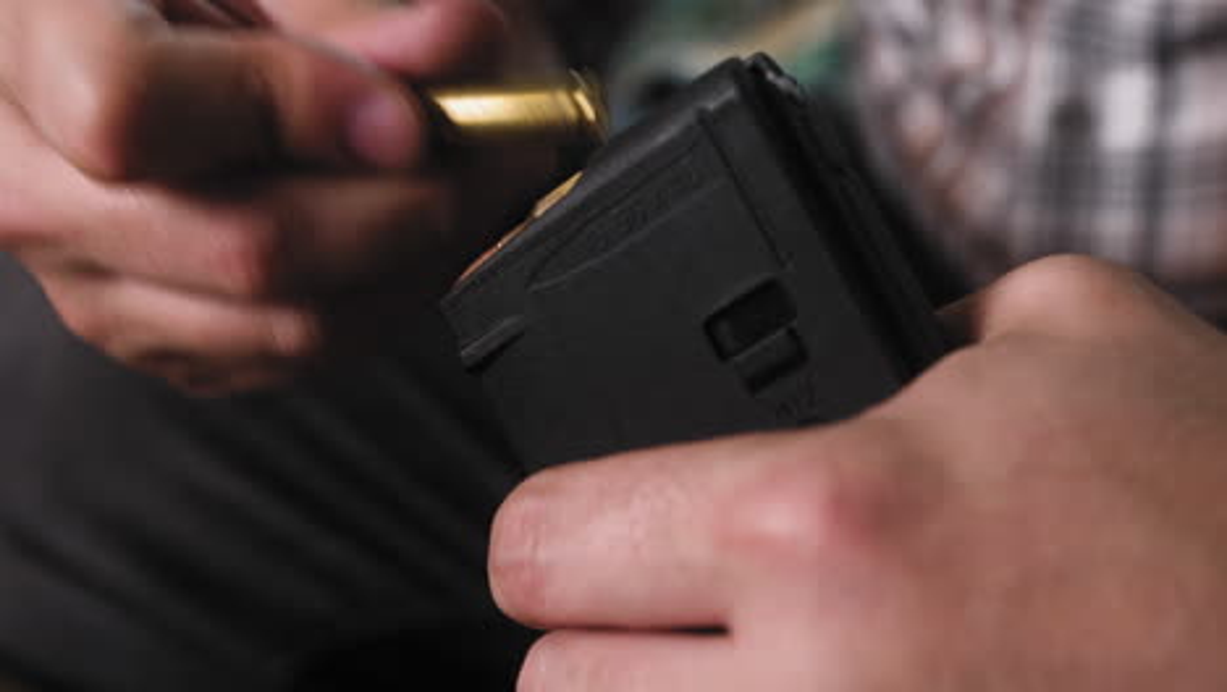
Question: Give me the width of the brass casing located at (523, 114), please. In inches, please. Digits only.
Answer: 0.4

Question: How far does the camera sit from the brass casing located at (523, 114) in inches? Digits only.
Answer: 11.5

